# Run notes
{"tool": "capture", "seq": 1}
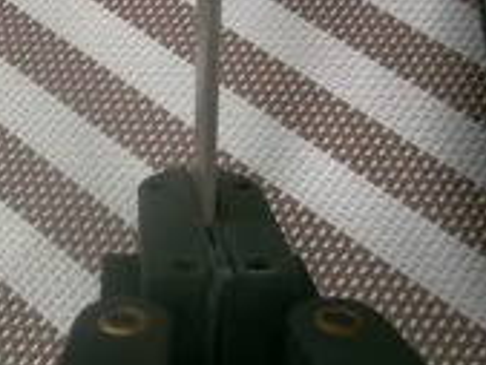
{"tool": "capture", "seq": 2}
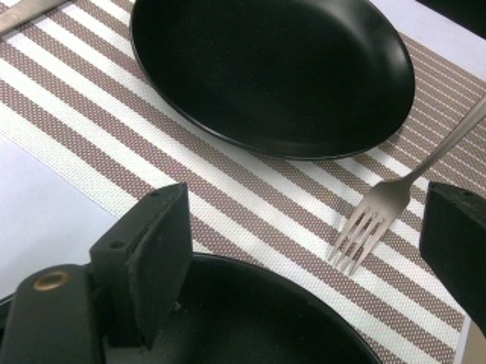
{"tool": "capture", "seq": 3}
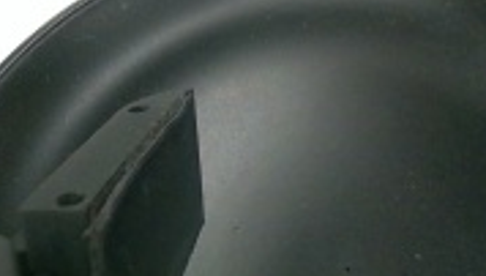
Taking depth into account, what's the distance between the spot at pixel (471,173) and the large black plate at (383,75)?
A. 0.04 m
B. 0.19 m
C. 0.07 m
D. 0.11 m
A
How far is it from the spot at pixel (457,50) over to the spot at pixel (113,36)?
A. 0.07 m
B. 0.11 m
B
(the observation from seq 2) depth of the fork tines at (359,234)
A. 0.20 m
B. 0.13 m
A
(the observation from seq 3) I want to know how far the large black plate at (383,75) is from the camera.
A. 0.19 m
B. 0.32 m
A
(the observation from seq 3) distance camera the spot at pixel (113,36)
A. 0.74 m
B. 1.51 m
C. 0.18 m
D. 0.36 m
C
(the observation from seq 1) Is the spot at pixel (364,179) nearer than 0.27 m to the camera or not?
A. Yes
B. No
A
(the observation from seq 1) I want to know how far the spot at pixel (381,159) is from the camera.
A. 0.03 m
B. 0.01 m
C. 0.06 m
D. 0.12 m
D
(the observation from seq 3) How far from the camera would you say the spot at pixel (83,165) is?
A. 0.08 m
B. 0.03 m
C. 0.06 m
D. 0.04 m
A
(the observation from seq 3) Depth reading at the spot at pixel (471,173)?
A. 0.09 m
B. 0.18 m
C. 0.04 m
B
